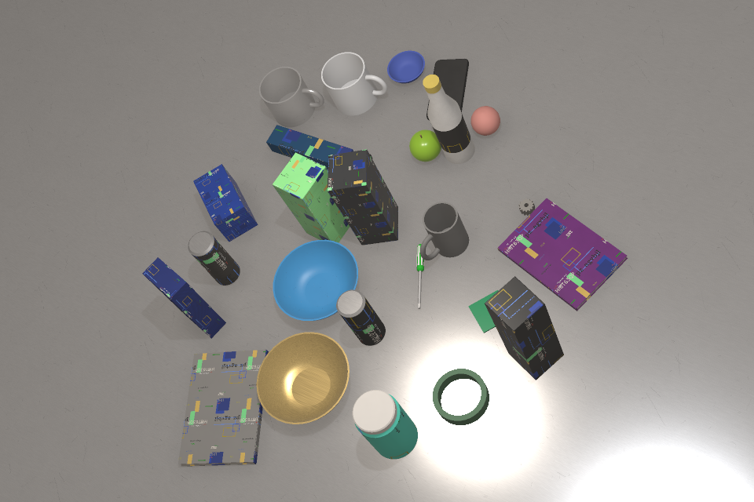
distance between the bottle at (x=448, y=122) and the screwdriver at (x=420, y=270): 0.28 meters
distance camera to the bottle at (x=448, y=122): 2.05 meters
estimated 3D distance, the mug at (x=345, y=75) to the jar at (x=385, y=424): 0.83 meters
